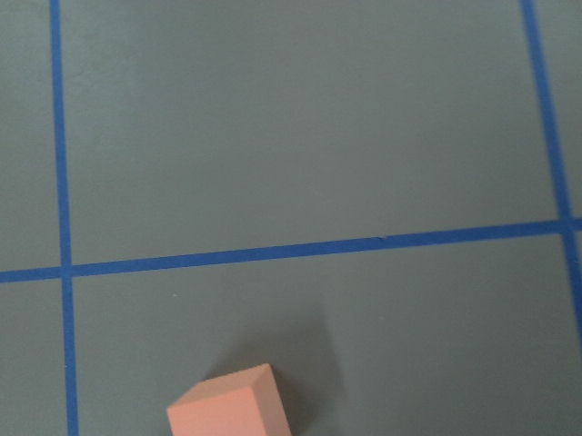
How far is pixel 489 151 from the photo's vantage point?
321mm

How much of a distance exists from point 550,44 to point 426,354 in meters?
0.255

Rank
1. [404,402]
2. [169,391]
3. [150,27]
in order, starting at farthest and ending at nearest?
1. [150,27]
2. [169,391]
3. [404,402]

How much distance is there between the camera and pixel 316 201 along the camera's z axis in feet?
1.102

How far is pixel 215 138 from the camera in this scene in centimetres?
35.1

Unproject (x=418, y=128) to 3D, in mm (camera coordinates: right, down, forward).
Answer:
(100, -71, 329)

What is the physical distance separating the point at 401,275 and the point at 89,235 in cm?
26.0

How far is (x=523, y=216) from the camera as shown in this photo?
314mm

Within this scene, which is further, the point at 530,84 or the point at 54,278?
the point at 54,278

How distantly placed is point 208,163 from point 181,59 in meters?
0.095

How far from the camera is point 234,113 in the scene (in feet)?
1.152

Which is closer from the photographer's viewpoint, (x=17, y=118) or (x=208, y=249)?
(x=208, y=249)

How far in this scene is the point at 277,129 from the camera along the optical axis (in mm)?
345

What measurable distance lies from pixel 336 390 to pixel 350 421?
0.024m

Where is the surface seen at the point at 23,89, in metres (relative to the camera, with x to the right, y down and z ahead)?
(-0.243, -0.118, 0.381)

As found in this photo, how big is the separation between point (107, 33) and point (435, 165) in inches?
11.98

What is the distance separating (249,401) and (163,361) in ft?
0.366

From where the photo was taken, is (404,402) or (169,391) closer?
(404,402)

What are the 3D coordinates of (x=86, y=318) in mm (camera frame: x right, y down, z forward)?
(-171, 83, 354)

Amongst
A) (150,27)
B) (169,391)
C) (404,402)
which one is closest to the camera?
(404,402)

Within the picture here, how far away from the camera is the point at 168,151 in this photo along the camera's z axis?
0.356 m

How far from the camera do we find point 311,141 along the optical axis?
340mm

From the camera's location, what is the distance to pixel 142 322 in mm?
347
